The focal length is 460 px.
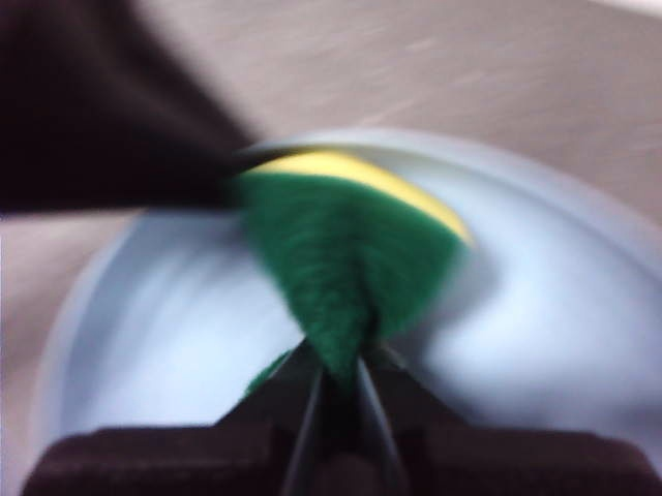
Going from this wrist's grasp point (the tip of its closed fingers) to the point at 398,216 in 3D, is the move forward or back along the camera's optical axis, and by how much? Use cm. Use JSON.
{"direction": "forward", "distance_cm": 6.7}

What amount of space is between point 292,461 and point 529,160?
415 millimetres

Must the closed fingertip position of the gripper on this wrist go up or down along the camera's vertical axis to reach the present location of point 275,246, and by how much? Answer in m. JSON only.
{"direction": "up", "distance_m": 0.026}

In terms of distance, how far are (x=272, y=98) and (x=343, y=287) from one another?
42.4 cm

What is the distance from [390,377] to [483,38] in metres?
0.531

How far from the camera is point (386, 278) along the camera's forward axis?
0.167m

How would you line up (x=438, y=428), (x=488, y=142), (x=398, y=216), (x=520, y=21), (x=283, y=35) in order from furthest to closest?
(x=283, y=35) > (x=520, y=21) > (x=488, y=142) > (x=398, y=216) > (x=438, y=428)

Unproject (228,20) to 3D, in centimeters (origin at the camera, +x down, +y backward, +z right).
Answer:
(-30.0, -61.9, -14.7)

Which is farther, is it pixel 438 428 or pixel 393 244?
pixel 393 244

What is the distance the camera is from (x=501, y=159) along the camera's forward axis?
0.432 meters

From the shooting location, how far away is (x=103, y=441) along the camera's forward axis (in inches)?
2.22

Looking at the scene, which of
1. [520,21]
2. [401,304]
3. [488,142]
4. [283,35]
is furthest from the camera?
[283,35]

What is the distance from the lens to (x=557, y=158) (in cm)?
42.4

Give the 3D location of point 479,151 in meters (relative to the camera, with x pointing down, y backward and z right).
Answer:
(-0.090, -0.440, 0.132)

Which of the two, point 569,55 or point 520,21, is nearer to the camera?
point 569,55

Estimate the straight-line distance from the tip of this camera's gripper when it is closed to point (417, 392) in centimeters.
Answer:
4.3

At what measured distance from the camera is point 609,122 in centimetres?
44.1

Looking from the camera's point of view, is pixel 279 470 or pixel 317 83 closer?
pixel 279 470

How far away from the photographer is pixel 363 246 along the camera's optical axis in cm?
16.9

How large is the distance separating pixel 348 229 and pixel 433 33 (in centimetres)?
46.5

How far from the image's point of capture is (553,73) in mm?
487

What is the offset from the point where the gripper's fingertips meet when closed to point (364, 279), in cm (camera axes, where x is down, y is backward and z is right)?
(-1.5, -1.8, 0.8)

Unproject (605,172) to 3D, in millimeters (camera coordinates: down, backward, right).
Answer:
(-65, -410, 233)

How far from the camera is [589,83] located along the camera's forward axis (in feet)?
1.554

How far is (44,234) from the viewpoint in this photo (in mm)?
453

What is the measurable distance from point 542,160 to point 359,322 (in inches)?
14.27

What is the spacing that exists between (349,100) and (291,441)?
0.471m
